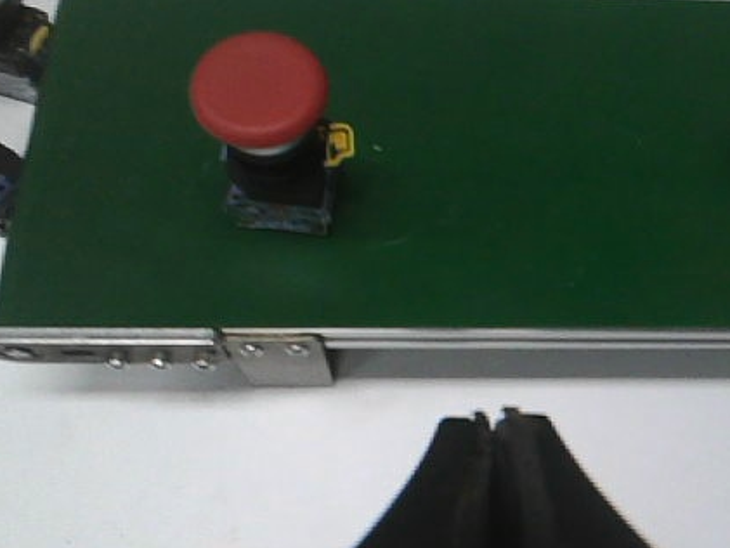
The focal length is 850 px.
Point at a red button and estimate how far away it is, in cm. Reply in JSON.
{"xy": [257, 82], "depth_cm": 25.2}
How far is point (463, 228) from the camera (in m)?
0.311
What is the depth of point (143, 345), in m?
0.286
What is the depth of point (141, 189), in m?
0.306
